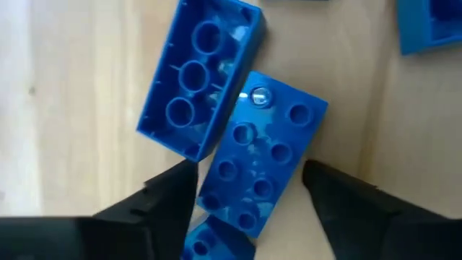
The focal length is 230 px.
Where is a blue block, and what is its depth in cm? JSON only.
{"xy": [278, 115], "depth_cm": 7.9}
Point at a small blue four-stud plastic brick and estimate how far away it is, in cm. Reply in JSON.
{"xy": [215, 241], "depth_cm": 10.3}
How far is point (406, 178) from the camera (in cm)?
9.1
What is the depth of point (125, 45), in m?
0.115
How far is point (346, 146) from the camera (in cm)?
9.5
